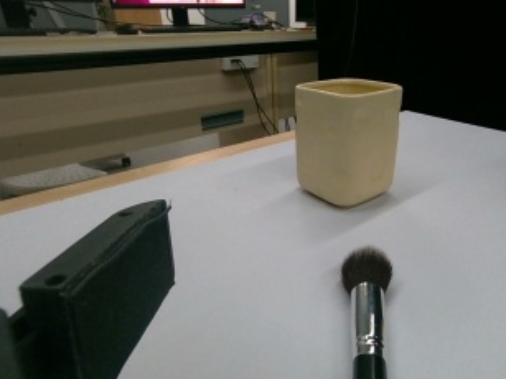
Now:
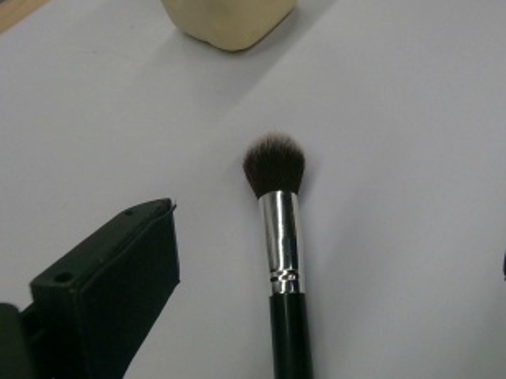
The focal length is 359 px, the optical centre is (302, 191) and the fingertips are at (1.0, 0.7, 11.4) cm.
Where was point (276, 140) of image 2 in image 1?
[374, 249]
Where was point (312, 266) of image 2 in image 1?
[392, 345]
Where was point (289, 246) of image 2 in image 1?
[375, 321]
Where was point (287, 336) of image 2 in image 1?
out of view
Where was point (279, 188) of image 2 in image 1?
[371, 281]
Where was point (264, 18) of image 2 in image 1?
[366, 190]
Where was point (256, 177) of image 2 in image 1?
[353, 271]
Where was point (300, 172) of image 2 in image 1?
[389, 278]
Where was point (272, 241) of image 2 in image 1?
[361, 315]
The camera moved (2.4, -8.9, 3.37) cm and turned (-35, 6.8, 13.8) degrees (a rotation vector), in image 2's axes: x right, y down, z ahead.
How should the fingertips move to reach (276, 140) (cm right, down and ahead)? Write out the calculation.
Match in image 1: (374, 249)
Lens distortion: small
Corrected for the turn = (374, 249) rotated by (35, -6.8, -13.8) degrees = (319, 4)
Shift in y = 4 - 140 = -136 px
Pixels from centre = 4 - 191 = -187 px
Depth = (focal length * move down - pixels from centre * move ahead) / shift = (359 * (-8.9) - (-187) * 3.37) / (-136) = (-3195.1 - (-630.19)) / (-136) = -2564.91 / (-136) = 18.9 cm
Right of the camera = (x - centre x) * depth / focal length = (276 - 302) * 18.9 / 359 = -1.4 cm
Down from the camera = (y - centre y) * depth / focal length = (140 - 191) * 18.9 / 359 = -2.7 cm
Offset = (right, down, depth) - fingertips = (-1.4, -2.7, 18.9) - (1.0, 0.7, 11.4) = (-2.4, -3.4, 7.5) cm
Between the fingers? no
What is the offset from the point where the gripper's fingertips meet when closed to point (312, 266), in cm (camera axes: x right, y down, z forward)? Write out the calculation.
Match in image 1: (392, 345)
Lens distortion: small
Corrected for the turn = (392, 345) rotated by (35, -6.8, -13.8) degrees = (350, 98)
Shift in y = 98 - 266 = -168 px
Pixels from centre = 98 - 191 = -93 px
Depth = (focal length * move down - pixels from centre * move ahead) / shift = (359 * (-8.9) - (-93) * 3.37) / (-168) = (-3195.1 - (-313.41)) / (-168) = -2881.69 / (-168) = 17.2 cm
Right of the camera = (x - centre x) * depth / focal length = (312 - 302) * 17.2 / 359 = 0.5 cm
Down from the camera = (y - centre y) * depth / focal length = (266 - 191) * 17.2 / 359 = 3.6 cm
Offset = (right, down, depth) - fingertips = (0.5, 3.6, 17.2) - (1.0, 0.7, 11.4) = (-0.5, 2.9, 5.8) cm
Between the fingers? no
